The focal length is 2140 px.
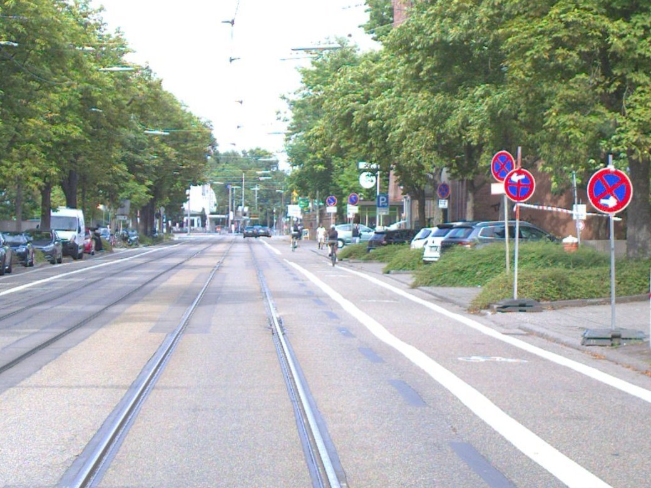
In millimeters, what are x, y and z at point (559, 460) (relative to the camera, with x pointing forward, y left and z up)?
(14341, -1556, -1433)

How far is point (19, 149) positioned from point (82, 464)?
203 feet

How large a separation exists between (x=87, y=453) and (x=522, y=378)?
8.79 meters

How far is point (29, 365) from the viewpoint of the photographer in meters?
23.0

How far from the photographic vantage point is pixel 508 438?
15730 millimetres

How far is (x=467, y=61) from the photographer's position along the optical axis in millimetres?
70532

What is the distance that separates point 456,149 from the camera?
79.1m

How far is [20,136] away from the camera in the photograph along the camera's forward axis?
7474cm

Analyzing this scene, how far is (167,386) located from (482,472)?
7.08 m

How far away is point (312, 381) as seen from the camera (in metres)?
21.4

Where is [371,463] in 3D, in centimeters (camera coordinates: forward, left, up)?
(1389, -30, -141)

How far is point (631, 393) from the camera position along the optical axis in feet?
67.4

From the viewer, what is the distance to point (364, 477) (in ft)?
42.7

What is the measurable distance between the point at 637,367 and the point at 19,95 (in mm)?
46829

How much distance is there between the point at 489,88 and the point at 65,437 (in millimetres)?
54617

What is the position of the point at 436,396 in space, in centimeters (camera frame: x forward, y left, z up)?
(1918, -99, -136)

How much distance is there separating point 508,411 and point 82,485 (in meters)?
6.36

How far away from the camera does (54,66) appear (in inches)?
2979
